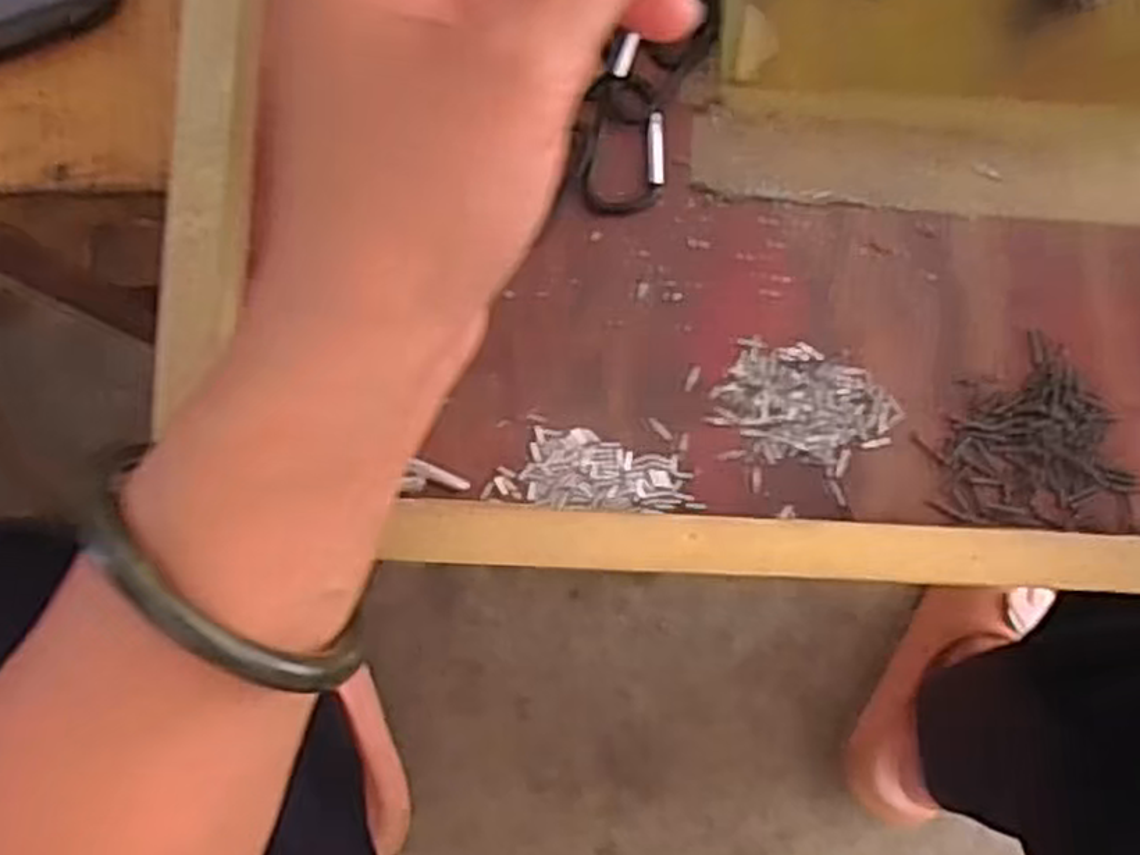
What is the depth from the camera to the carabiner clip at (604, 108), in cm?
32.1
